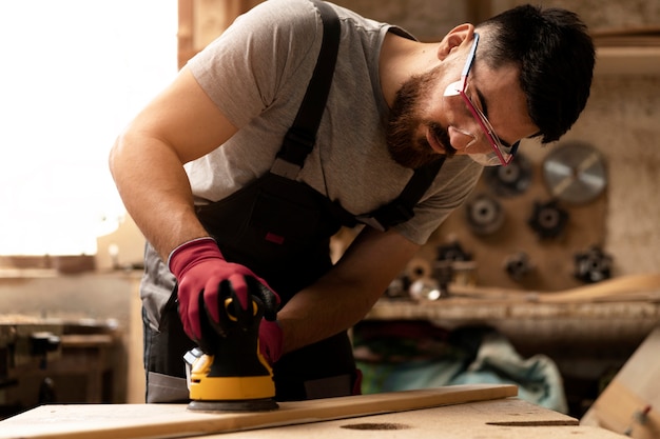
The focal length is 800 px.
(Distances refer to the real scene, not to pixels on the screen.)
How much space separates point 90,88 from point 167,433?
11.3 ft

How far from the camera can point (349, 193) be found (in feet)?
5.84

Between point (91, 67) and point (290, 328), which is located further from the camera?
point (91, 67)

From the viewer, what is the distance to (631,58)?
12.3 feet

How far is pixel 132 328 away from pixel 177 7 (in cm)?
176

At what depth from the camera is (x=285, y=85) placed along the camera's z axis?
1620 millimetres

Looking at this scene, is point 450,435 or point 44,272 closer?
point 450,435

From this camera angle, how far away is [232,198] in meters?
1.74

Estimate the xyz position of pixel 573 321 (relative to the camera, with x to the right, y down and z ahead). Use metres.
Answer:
(1.23, 0.52, 4.08)

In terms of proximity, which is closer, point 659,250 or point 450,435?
point 450,435

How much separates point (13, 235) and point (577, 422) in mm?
3608

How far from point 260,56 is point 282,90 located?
93mm

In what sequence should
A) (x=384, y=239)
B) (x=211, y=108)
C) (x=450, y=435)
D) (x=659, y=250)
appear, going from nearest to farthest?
1. (x=450, y=435)
2. (x=211, y=108)
3. (x=384, y=239)
4. (x=659, y=250)

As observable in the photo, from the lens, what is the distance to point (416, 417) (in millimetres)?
1375

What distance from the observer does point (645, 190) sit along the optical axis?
162 inches

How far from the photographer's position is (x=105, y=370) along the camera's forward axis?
3957mm

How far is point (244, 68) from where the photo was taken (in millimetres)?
1536

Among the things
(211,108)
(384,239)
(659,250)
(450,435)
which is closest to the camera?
(450,435)

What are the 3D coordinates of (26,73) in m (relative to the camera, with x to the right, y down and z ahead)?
(-1.61, -0.78, 4.28)

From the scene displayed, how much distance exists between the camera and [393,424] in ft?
4.25

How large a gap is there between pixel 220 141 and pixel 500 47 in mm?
571

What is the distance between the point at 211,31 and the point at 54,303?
174 cm

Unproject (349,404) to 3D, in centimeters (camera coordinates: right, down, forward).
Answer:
(3, 32, 140)
